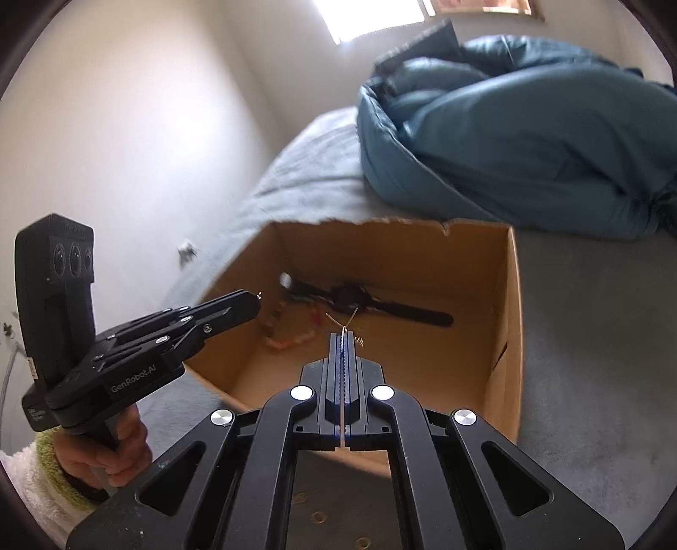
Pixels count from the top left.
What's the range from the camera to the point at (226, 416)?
That's 6.5 centimeters.
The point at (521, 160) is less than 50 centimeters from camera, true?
Yes.
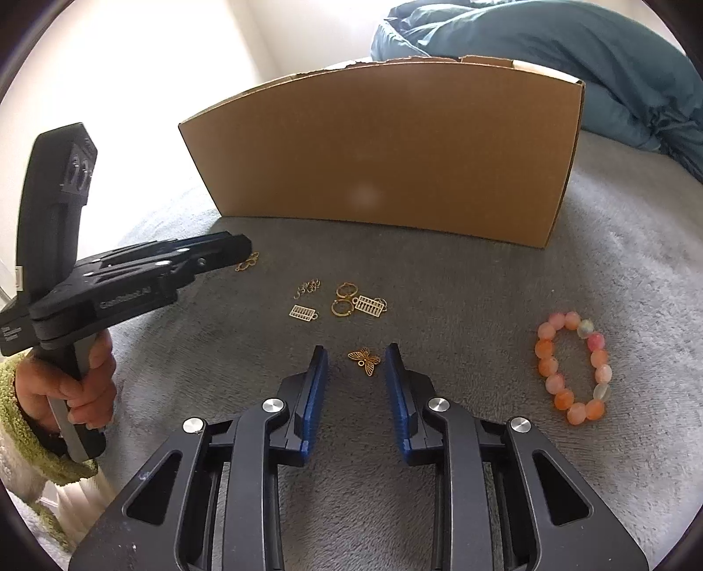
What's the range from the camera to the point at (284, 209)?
That's 21.0 centimeters.
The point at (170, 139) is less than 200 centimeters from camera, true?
Yes.
